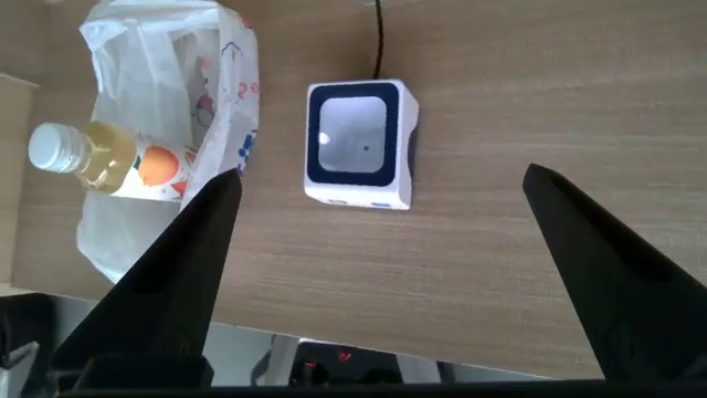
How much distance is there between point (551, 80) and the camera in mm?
319

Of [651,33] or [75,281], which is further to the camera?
[75,281]

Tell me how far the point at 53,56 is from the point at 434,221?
2.125 ft

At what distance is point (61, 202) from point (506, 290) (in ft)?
1.939

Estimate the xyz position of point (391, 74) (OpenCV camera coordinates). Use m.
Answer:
(0.041, -0.126, 0.372)

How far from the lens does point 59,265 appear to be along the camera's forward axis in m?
0.498

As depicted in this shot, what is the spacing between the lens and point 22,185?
0.552 m

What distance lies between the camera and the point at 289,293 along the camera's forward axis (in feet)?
1.224

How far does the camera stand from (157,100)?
0.441 m

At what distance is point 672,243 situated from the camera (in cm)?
27.3

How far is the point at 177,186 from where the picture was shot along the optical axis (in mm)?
399

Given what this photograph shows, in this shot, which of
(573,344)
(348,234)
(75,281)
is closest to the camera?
(573,344)

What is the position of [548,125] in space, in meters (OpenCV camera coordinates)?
(0.172, -0.063, 0.315)

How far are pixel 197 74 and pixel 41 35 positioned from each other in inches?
15.09

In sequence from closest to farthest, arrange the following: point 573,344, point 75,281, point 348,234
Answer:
point 573,344 → point 348,234 → point 75,281

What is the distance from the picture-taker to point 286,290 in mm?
375

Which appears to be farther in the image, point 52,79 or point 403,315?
point 52,79

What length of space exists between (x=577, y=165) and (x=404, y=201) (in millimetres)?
147

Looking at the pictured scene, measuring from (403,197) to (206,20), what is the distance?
0.912ft

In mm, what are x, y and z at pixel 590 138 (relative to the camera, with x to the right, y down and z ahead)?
(201, -49, 302)

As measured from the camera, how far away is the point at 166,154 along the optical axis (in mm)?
388

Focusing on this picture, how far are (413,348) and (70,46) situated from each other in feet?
2.171
